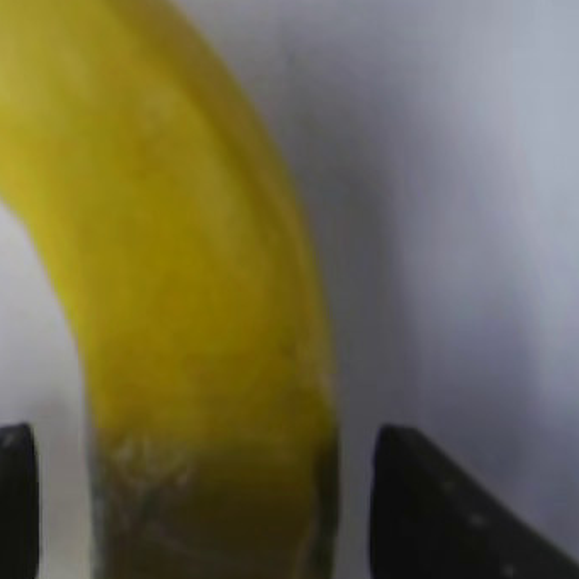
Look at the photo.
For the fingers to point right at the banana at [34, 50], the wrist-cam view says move up.
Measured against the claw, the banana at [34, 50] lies left.
